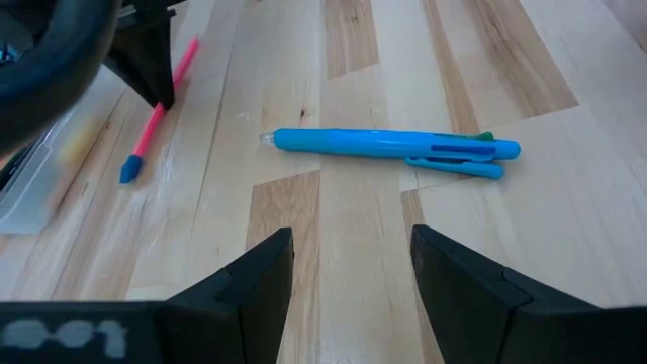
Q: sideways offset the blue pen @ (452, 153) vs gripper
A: right 1.9 inches
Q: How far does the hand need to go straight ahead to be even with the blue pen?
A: about 2.1 inches
